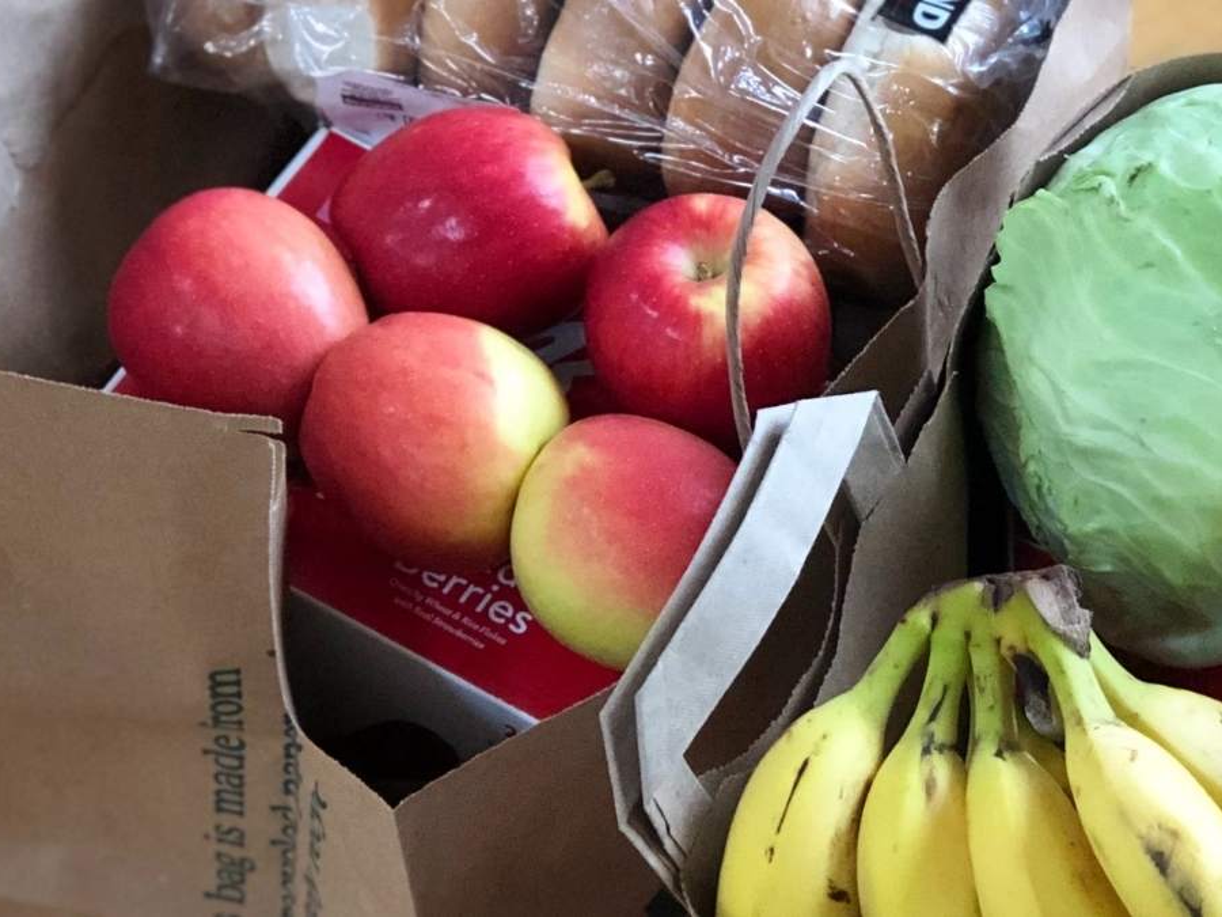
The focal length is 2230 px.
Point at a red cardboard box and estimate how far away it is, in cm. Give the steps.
Location: (439, 614)
Endpoints: (288, 529), (589, 696)
Apparent size = sqrt((589 - 288)^2 + (696 - 529)^2) = 344 px
Real size ≈ 11.5 cm
Depth = focal length * real size / apparent size = 2230 * 11.5 / 344 = 74.5 cm
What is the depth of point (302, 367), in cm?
74.4
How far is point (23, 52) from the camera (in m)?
0.813
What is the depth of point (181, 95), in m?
0.894
